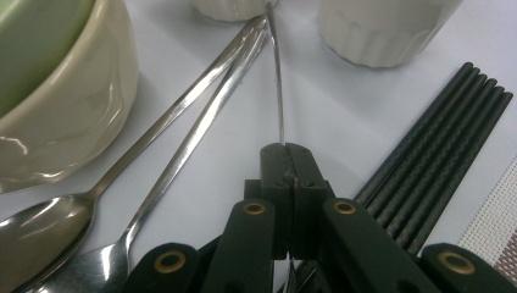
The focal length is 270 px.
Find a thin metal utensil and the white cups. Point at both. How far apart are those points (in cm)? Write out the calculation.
Thin metal utensil: at (277, 78), depth: about 14.5 cm
White cups: at (382, 28), depth: about 11.7 cm
Difference across the image: about 4.7 cm
Depth difference = 14.5 - 11.7 = 2.8 cm
Straight-line distance = sqrt(difference across the image^2 + depth difference^2) = sqrt(4.7^2 + 2.8^2) = 5.5 cm
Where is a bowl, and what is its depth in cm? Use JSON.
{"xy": [60, 92], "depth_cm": 7.5}
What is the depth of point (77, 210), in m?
0.120
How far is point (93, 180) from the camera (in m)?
0.127
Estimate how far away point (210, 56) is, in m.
0.152
